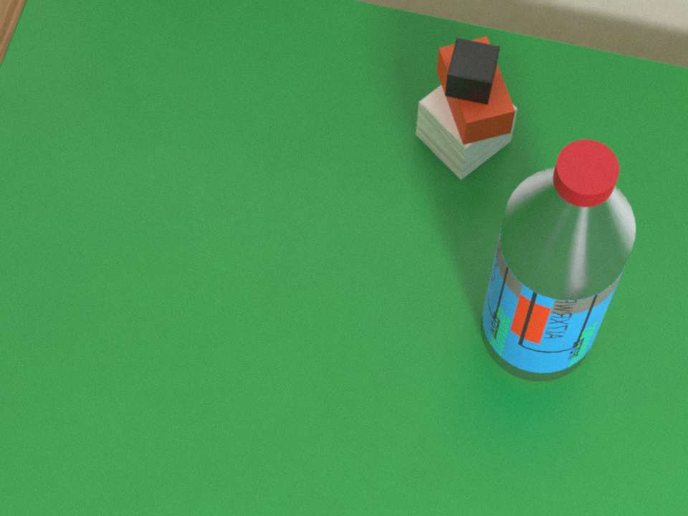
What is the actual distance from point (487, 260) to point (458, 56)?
0.13 metres

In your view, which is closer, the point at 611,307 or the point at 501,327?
the point at 501,327

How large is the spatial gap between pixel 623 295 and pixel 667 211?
66mm

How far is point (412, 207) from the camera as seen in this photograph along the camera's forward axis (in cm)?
92.4

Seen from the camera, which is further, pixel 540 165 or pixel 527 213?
pixel 540 165

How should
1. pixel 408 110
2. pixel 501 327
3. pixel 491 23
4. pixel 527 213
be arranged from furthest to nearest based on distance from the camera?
pixel 491 23 → pixel 408 110 → pixel 501 327 → pixel 527 213

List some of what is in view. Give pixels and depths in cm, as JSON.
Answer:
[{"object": "block", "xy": [471, 71], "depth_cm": 85.4}]

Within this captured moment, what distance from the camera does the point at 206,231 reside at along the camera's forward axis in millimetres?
917

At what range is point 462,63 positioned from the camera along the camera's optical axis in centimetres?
85.7

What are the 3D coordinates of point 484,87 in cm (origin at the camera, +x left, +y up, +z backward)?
(-8.2, 9.9, -85.8)

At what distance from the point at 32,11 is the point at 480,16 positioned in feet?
1.07

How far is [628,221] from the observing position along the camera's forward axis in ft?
2.46

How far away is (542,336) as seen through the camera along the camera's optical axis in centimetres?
81.2

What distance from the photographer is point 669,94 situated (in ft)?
3.15

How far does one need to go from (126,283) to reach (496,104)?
24.9 cm

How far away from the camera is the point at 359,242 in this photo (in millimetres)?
914

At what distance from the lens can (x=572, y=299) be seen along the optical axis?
763 mm

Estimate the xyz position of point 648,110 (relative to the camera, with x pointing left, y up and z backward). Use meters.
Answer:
(-0.197, 0.095, -0.953)
